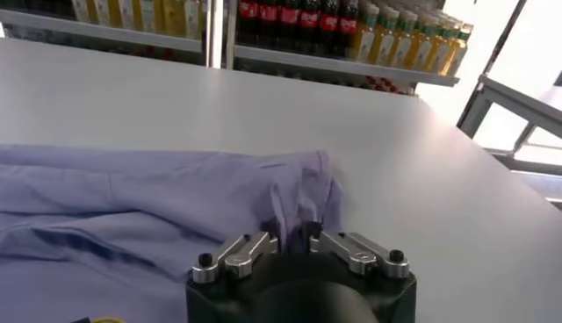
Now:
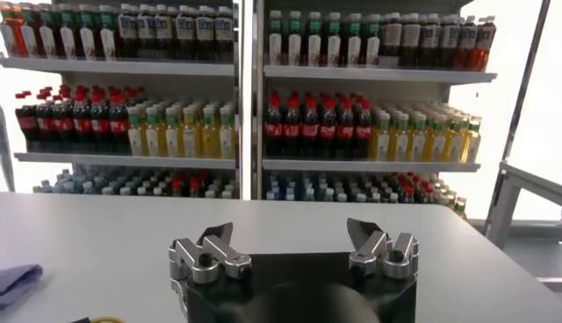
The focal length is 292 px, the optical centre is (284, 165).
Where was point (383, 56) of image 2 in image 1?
out of view
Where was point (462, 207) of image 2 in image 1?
hidden
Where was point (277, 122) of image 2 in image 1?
[253, 0]
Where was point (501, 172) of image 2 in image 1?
[478, 88]
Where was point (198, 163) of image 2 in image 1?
[159, 40]
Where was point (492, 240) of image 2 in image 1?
hidden
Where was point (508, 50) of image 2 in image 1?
out of view
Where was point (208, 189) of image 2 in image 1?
hidden
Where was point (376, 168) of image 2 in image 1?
[354, 71]
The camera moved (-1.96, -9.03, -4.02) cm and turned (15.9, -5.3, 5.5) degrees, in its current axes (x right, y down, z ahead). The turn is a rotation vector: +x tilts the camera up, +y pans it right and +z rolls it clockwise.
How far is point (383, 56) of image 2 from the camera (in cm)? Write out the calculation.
Match in image 1: out of view, so can't triangulate
Depth ≈ 110.0 cm
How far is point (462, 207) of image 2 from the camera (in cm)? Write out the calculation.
Match in image 1: hidden, so can't triangulate
Depth ≈ 120.4 cm
